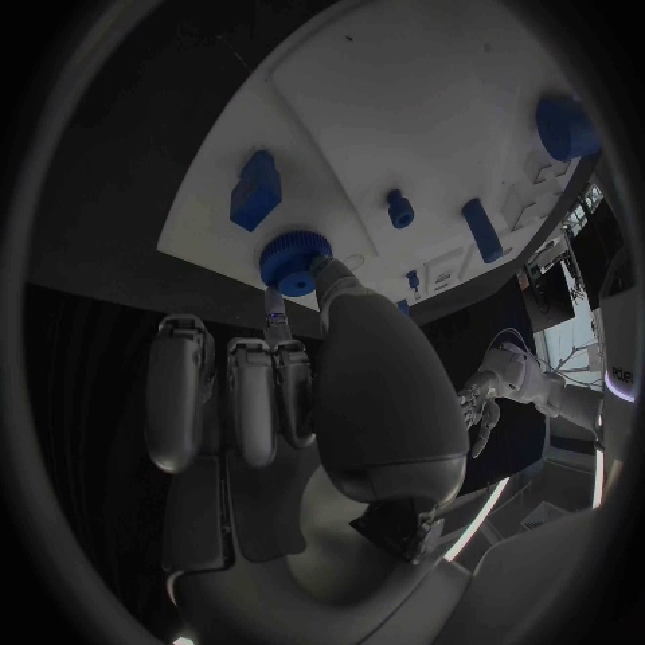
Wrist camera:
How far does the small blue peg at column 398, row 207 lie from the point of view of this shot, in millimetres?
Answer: 82
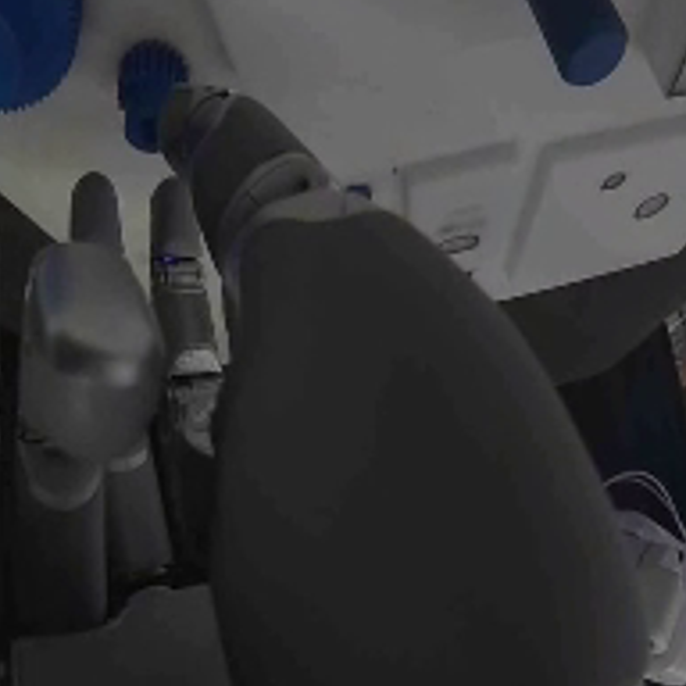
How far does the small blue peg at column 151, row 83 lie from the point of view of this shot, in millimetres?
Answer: 118
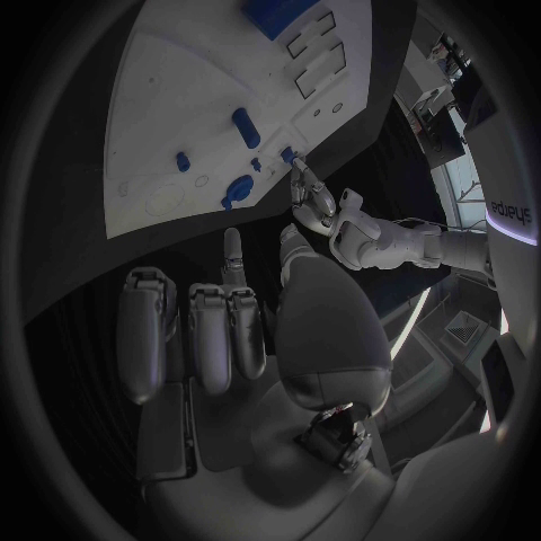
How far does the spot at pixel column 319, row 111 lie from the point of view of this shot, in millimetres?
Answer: 190
